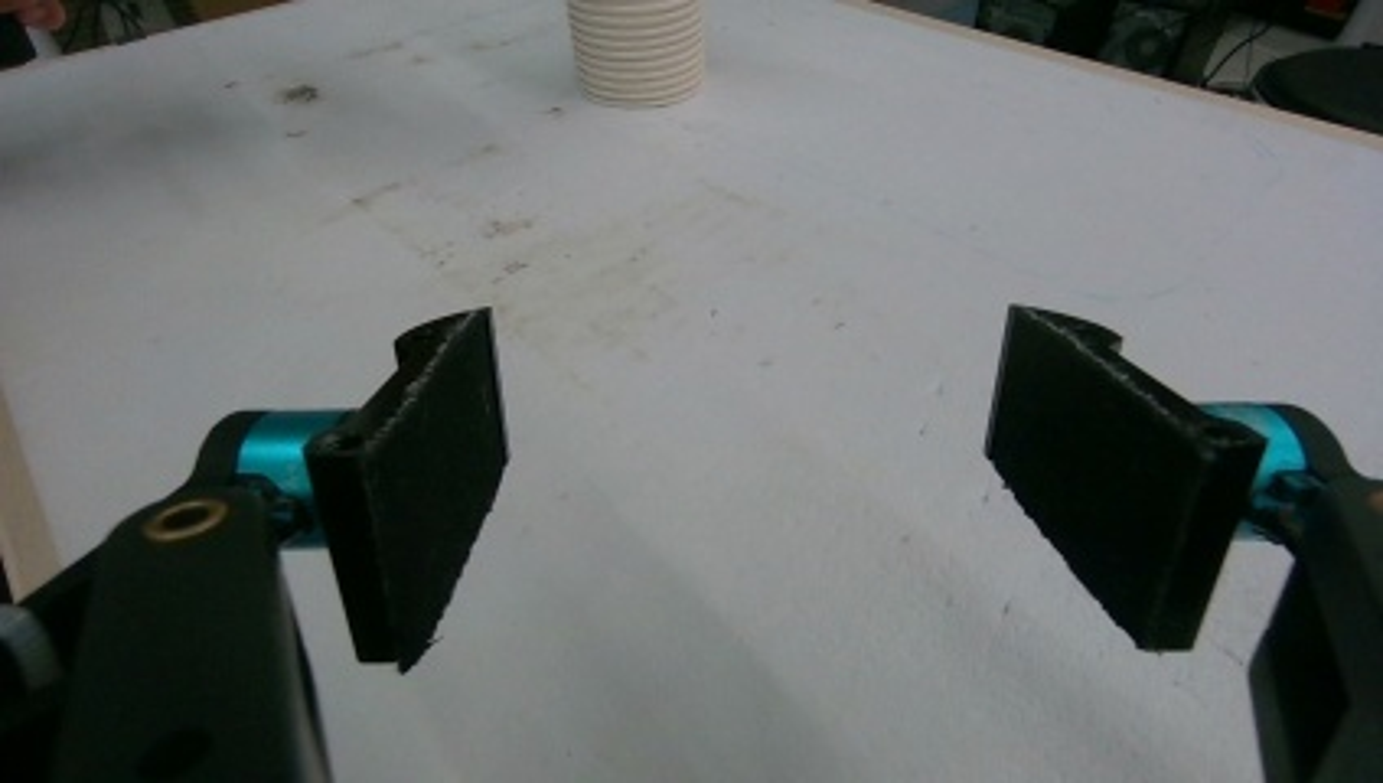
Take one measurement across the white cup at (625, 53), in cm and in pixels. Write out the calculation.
True size ≈ 6.8 cm
Edge pixels: (575, 53), (702, 53)
Size in the image = 702 − 575 = 127 px
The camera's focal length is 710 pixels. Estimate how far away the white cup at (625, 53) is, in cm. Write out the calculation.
Distance from the camera = focal length × true size ÷ size in the image = 710 × 6.8 ÷ 127 = 38.0 cm
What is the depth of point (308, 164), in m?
0.347
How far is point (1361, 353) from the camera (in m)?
0.231
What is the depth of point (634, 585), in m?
0.180
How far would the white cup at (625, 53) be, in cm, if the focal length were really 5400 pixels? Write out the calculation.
Distance from the camera = focal length × true size ÷ size in the image = 5400 × 6.8 ÷ 127 = 289.1 cm
